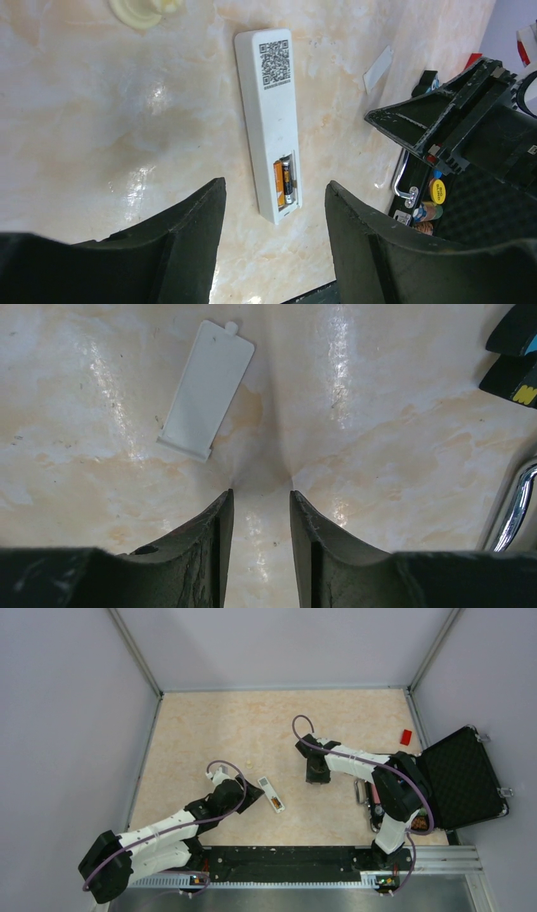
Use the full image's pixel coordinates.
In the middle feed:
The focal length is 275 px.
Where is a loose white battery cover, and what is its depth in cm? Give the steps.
Pixel: (204, 390)
Edges: (179, 449), (234, 322)
Apparent size = sqrt((234 - 179)**2 + (449 - 322)**2) = 138 px
True size ~ 6.5 cm
Distance from the camera = focal length * true size / apparent size = 275 * 6.5 / 138 = 13.0 cm
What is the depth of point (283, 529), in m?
0.169
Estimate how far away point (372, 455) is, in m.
0.145
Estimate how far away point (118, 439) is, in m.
0.134
